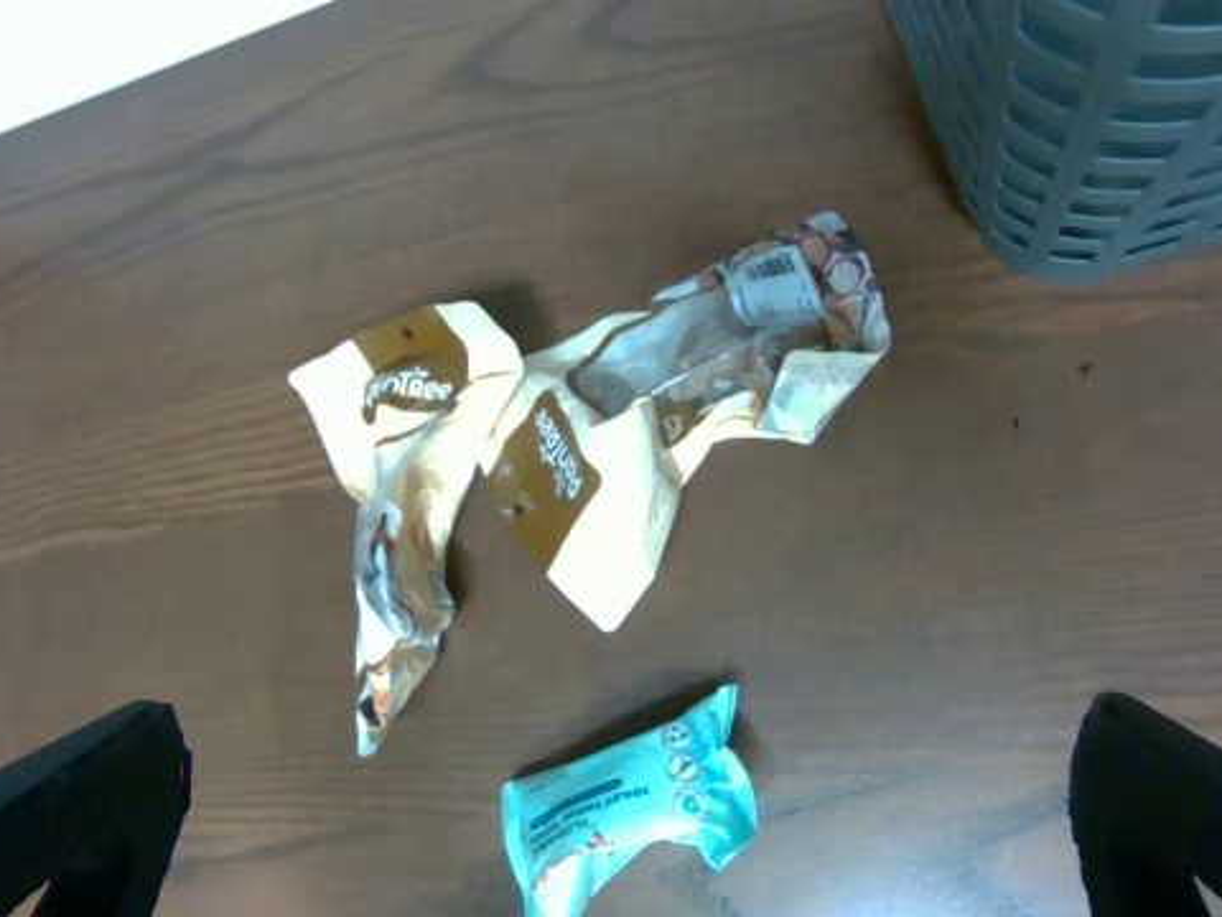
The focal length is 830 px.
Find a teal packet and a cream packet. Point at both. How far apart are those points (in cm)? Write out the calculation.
Teal packet: at (653, 790), depth ≈ 34.0 cm
Cream packet: at (737, 365), depth ≈ 37.9 cm
Offset across the image ≈ 18.4 cm
Depth offset = 37.9 - 34.0 = 3.9 cm
Distance = √(offset across the image² + depth offset²) = √(18.4² + 3.9²) = 18.8 cm
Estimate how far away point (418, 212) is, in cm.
50.7
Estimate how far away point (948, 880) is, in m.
0.341
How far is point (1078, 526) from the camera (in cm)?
35.6
